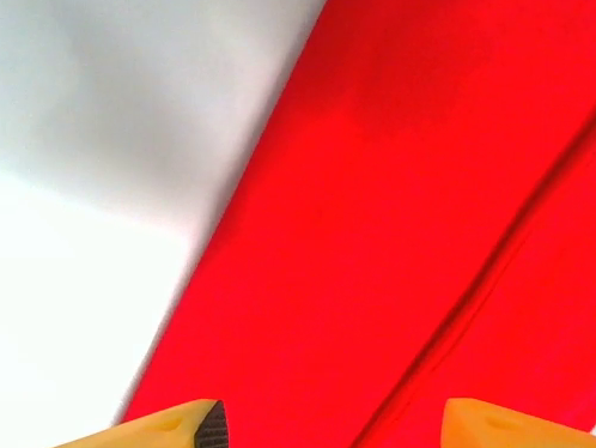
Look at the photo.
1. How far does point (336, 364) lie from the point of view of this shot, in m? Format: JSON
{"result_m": 0.160}
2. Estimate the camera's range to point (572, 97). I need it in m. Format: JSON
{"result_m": 0.149}
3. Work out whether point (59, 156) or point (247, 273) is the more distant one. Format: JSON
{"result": "point (247, 273)"}
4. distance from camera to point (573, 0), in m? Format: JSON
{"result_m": 0.137}
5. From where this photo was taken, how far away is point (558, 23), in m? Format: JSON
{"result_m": 0.139}
